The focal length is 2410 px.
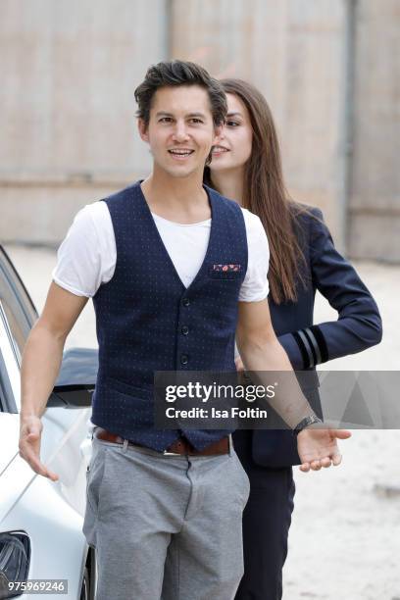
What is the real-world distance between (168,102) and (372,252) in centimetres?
2611

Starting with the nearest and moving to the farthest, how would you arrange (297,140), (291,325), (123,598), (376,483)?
(123,598)
(291,325)
(376,483)
(297,140)

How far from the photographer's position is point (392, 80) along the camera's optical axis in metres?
31.4

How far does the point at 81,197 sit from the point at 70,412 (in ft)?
77.7

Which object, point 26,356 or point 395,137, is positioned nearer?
point 26,356

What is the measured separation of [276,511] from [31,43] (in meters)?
25.2

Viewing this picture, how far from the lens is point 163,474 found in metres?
5.42

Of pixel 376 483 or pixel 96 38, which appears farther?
pixel 96 38

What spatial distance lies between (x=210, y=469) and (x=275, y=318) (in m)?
1.35

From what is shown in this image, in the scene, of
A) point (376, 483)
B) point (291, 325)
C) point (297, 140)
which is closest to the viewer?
point (291, 325)

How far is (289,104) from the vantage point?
30.3 m

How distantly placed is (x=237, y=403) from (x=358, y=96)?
25.8 metres

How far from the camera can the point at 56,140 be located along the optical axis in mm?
31524

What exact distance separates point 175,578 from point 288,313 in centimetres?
150

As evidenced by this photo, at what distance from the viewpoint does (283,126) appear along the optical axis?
3018 cm

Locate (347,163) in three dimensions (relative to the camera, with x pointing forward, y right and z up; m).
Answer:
(31.17, 1.91, 1.77)

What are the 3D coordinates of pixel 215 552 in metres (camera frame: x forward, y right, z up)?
(5.49, 0.03, -0.57)

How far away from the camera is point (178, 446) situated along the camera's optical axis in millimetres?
5490

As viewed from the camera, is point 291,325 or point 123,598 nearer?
point 123,598

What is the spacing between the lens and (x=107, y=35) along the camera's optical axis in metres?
31.1

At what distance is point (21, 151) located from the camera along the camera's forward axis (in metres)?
31.8

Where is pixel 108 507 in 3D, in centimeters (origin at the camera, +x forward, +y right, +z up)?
(538, -20, -46)

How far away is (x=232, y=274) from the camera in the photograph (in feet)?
18.3
